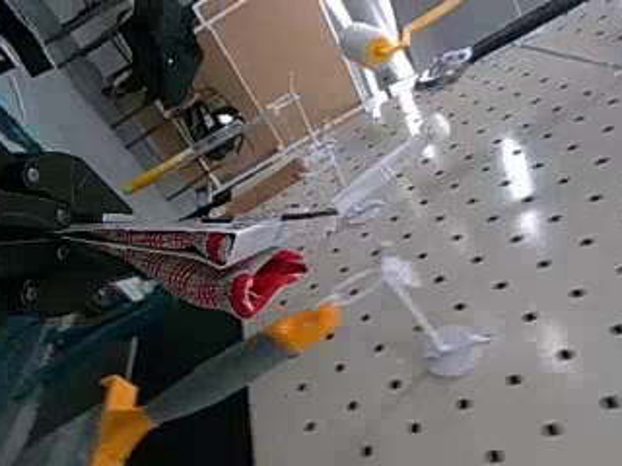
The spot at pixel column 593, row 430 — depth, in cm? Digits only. 19.2
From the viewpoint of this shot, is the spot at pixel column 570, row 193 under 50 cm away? yep
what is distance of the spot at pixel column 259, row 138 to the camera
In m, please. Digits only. 3.641
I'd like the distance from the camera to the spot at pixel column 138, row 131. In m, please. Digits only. 3.348
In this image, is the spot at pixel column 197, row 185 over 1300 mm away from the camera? yep
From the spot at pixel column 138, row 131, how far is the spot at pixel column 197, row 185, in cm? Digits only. 65.8
